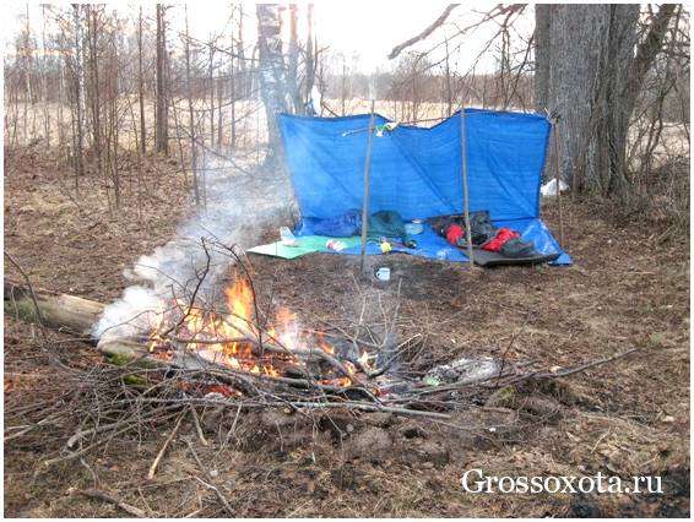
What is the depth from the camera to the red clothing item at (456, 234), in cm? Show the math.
Edges: (455, 223), (455, 245)
Physical span across the view ~ 26.0 cm
Span in pixels = 245 - 223 = 22 px
Focal length ~ 620 px
Distance from the camera = focal length * physical span / span in pixels = 620 * 26.0 / 22 = 732.7 cm
